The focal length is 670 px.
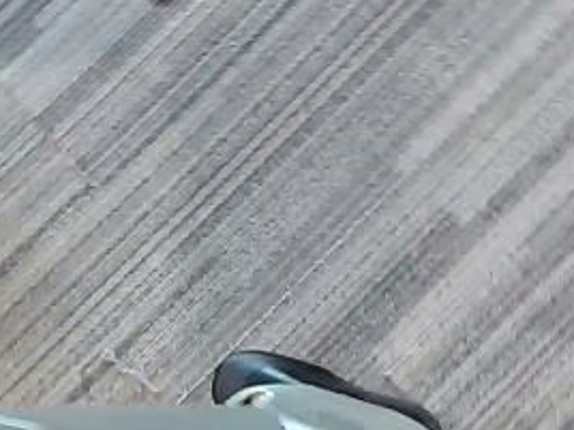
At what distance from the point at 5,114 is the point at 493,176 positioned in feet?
1.436

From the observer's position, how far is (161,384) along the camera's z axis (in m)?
0.538

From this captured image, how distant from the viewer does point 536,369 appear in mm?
503

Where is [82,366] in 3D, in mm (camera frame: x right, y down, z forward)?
(-166, 122, 552)

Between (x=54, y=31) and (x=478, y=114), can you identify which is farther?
(x=54, y=31)

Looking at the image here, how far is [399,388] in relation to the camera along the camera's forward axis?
51.1cm

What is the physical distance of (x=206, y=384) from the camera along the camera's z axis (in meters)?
0.531

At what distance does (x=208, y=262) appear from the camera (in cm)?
55.2

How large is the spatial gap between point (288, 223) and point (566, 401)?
9.14 inches

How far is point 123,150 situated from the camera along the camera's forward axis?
58.6 centimetres

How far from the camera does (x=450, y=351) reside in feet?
1.680

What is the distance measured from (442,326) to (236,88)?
25.7 centimetres

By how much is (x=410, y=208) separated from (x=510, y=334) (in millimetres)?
114

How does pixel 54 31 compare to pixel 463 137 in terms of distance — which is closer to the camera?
pixel 463 137

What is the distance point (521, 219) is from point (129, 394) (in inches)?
13.08

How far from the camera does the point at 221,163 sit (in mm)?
568

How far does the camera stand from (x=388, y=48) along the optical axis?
56.5cm

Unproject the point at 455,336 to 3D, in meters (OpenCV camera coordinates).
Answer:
(0.122, 0.088, 0.514)

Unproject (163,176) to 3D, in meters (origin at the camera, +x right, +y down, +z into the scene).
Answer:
(-0.107, -0.034, 0.574)

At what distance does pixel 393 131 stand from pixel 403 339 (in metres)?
0.163

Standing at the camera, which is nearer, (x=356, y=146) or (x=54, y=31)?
(x=356, y=146)
